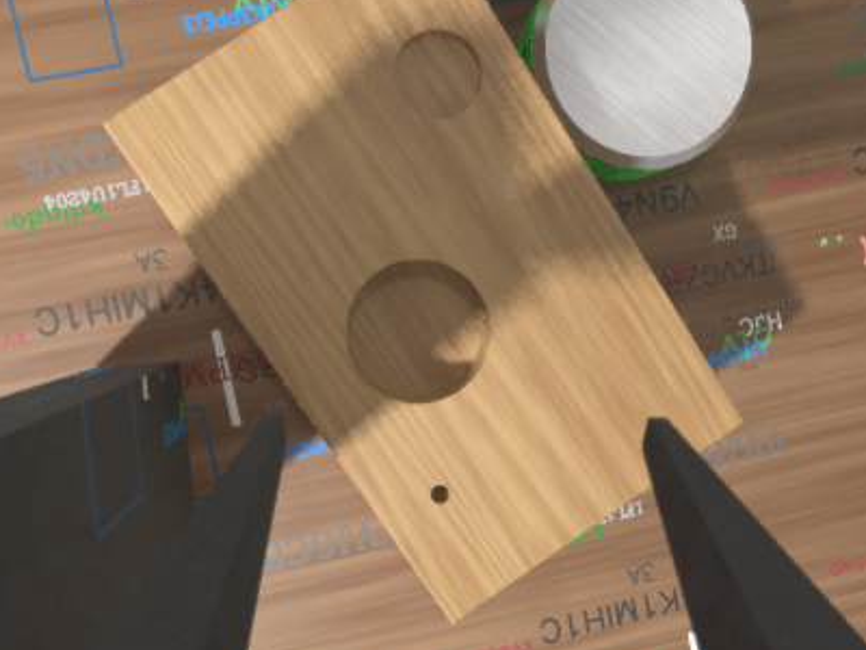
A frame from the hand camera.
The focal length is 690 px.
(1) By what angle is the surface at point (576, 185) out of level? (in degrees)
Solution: 0
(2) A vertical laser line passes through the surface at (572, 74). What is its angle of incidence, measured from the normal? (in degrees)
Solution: 0
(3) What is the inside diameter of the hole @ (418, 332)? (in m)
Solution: 0.048
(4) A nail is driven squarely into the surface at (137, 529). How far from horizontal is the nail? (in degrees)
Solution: 0
